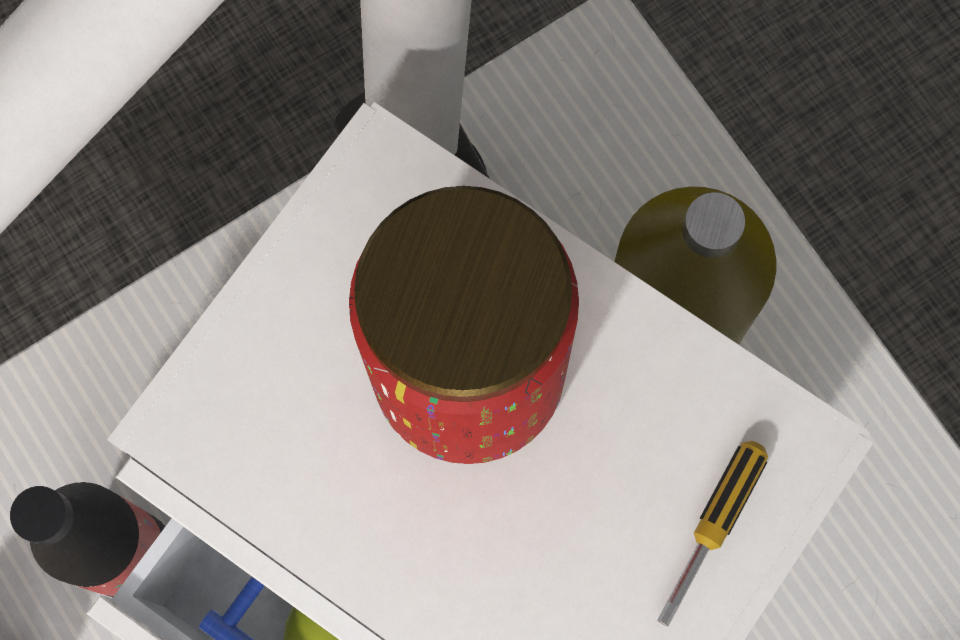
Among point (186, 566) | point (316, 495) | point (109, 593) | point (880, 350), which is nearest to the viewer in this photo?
point (316, 495)

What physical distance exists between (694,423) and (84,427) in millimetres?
522

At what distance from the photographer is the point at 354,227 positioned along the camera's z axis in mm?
783

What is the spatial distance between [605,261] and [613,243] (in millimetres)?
381

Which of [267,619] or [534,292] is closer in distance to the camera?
[534,292]

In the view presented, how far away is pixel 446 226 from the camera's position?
62.4 centimetres

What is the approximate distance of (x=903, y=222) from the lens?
6.021 feet

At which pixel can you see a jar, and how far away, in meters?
[465,322], 0.616 meters

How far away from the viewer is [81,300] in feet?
5.975

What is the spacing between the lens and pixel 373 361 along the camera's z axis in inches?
24.82

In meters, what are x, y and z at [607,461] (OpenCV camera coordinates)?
(0.058, 0.065, 0.756)

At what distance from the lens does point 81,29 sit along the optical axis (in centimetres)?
65.1

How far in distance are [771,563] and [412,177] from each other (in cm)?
24.6

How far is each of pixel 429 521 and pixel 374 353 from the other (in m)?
0.154

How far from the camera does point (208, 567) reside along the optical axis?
0.978 m

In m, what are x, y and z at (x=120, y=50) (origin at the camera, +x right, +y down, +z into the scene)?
(-0.143, -0.107, 0.657)

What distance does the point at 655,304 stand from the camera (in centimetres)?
77.3

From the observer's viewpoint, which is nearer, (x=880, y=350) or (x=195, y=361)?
(x=195, y=361)

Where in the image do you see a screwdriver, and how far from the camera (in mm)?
[719,516], 736 mm
